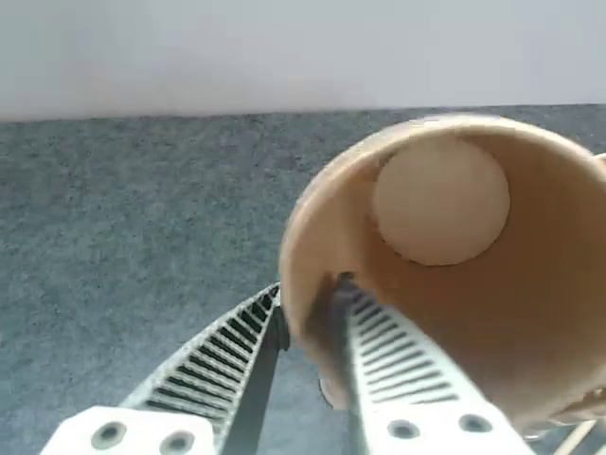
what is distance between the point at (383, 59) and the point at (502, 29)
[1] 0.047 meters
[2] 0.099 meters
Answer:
2
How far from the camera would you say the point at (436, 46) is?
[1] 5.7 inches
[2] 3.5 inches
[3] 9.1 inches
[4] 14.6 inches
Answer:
4
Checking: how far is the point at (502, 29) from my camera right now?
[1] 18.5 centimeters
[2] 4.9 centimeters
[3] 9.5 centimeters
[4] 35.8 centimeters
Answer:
4
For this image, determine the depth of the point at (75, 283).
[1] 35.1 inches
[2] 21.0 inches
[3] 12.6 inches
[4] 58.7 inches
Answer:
3
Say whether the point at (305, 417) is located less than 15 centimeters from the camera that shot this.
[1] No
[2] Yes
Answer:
1
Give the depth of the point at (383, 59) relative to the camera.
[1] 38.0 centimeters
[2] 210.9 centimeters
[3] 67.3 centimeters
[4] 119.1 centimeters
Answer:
1
